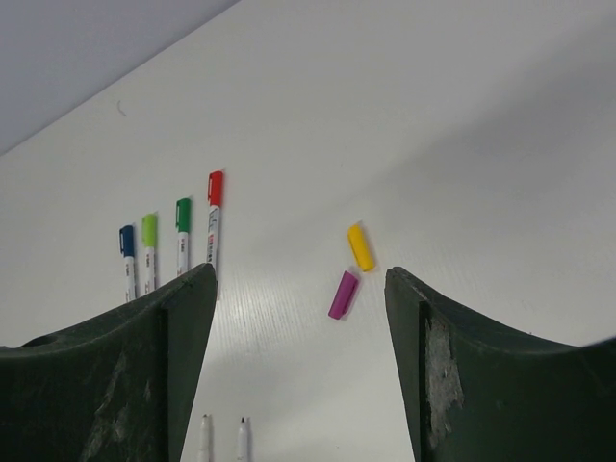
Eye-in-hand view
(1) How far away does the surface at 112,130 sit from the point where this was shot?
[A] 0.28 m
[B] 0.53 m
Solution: B
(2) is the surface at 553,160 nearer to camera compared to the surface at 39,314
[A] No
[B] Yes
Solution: B
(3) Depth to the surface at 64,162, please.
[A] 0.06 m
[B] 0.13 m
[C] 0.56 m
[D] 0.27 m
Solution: C
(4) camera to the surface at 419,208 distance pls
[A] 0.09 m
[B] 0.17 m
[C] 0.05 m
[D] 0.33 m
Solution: D
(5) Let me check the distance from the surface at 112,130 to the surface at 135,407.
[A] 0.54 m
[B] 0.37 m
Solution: A
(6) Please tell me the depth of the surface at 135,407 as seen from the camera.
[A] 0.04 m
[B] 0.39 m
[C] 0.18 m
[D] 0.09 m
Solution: D
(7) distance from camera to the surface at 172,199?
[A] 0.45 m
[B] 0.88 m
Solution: A
